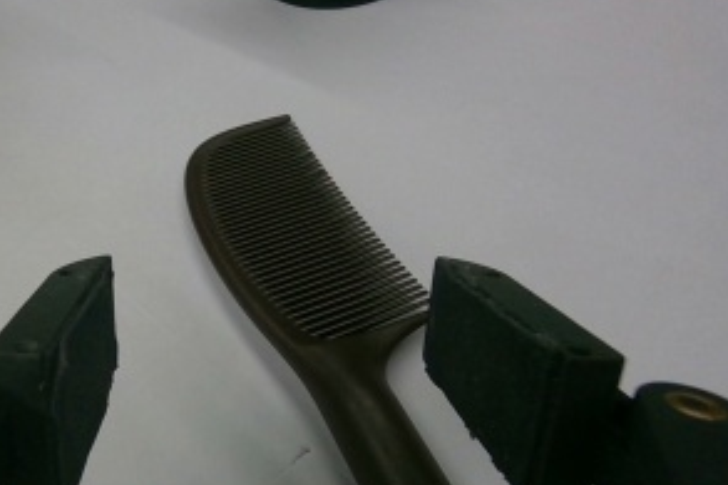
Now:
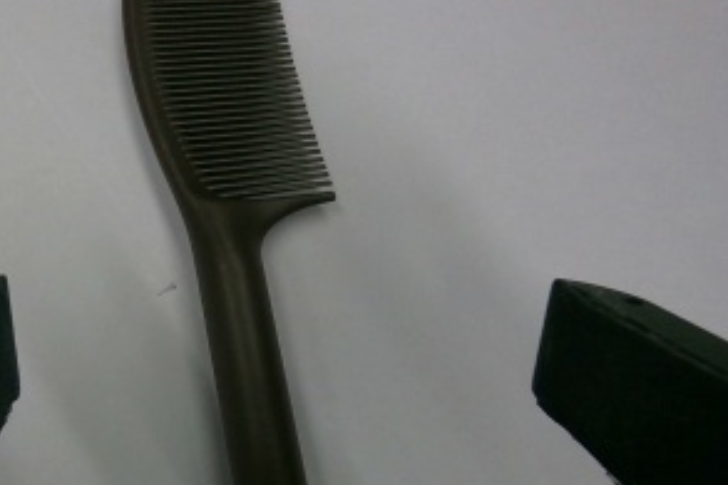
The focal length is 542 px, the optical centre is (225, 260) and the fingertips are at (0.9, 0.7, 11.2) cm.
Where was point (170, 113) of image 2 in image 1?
[251, 273]
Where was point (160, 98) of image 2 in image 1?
[237, 263]
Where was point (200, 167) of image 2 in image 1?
[297, 318]
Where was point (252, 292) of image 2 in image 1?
[395, 426]
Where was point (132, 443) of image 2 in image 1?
out of view
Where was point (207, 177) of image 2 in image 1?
[308, 326]
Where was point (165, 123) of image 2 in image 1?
[249, 284]
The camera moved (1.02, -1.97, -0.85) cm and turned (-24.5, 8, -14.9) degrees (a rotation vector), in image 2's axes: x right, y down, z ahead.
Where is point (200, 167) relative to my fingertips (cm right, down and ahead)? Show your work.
In image 1: (297, 318)
Lens distortion: small
Corrected for the turn = (297, 318) rotated by (24.5, -8, 14.9) degrees = (235, 90)
Shift in y = 90 - 167 = -77 px
Pixels from centre = 90 - 260 = -170 px
Depth = (focal length · move down - pixels from centre · move ahead) / shift = (542 · (-1.97) - (-170) · (-0.85)) / (-77) = (-1067.74 - 144.5) / (-77) = -1212.24 / (-77) = 15.7 cm
Right of the camera = (x - centre x) · depth / focal length = (200 - 225) · 15.7 / 542 = -0.7 cm
Down from the camera = (y - centre y) · depth / focal length = (167 - 260) · 15.7 / 542 = -2.7 cm
Offset = (right, down, depth) - fingertips = (-0.7, -2.7, 15.7) - (0.9, 0.7, 11.2) = (-1.6, -3.4, 4.5) cm
Is that point where the fingertips would close? no
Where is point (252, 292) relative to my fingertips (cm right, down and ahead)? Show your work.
In image 1: (395, 426)
Lens distortion: small
Corrected for the turn = (395, 426) rotated by (24.5, -8, 14.9) degrees = (293, 215)
Shift in y = 215 - 292 = -77 px
Pixels from centre = 215 - 260 = -45 px
Depth = (focal length · move down - pixels from centre · move ahead) / shift = (542 · (-1.97) - (-45) · (-0.85)) / (-77) = (-1067.74 - 38.25) / (-77) = -1105.99 / (-77) = 14.4 cm
Right of the camera = (x - centre x) · depth / focal length = (252 - 225) · 14.4 / 542 = 0.7 cm
Down from the camera = (y - centre y) · depth / focal length = (292 - 260) · 14.4 / 542 = 0.9 cm
Offset = (right, down, depth) - fingertips = (0.7, 0.9, 14.4) - (0.9, 0.7, 11.2) = (-0.2, 0.2, 3.2) cm
Is that point where the fingertips would close? no
